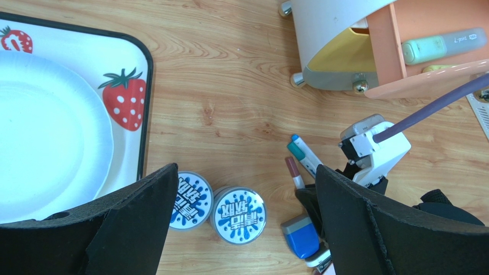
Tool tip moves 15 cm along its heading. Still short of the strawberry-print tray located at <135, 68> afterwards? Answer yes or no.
Yes.
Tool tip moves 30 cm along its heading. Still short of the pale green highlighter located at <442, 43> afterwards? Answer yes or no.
No.
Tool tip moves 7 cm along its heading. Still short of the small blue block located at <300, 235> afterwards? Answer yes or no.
No.
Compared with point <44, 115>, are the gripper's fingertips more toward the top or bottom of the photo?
The gripper's fingertips are closer to the bottom edge than point <44, 115>.
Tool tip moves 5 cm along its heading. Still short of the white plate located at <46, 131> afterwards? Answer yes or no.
Yes.
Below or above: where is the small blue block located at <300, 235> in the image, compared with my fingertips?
In the image, the small blue block located at <300, 235> is below the fingertips.
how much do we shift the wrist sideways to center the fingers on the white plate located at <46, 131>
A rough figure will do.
Roughly 24 cm to the left.
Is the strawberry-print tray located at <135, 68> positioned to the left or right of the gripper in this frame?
Left.
